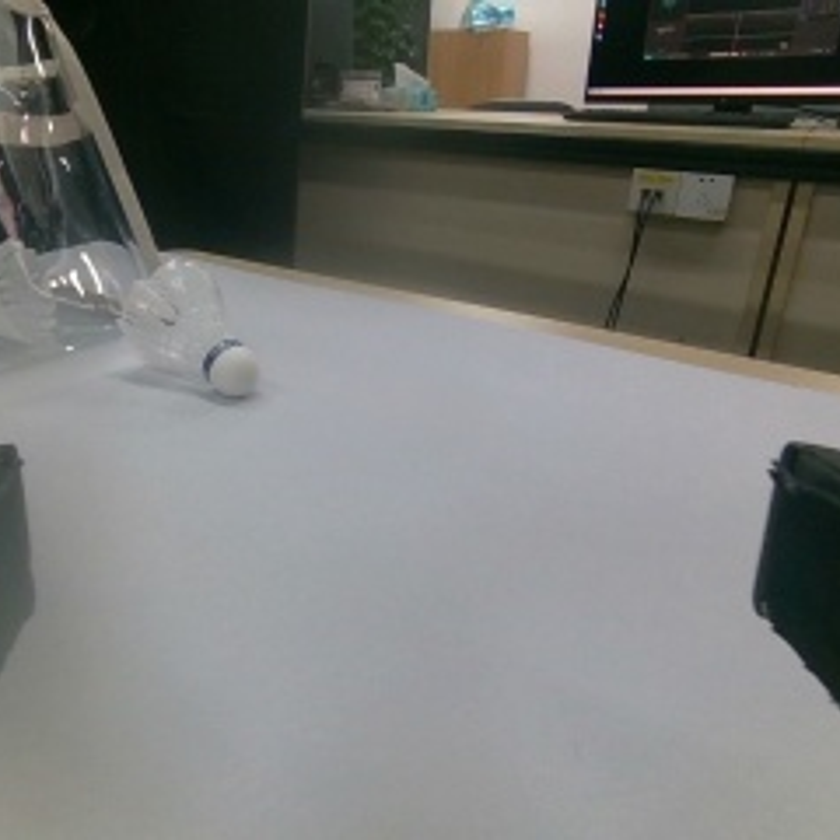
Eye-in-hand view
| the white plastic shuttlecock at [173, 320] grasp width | 5 cm |
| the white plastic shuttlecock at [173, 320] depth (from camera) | 39 cm |
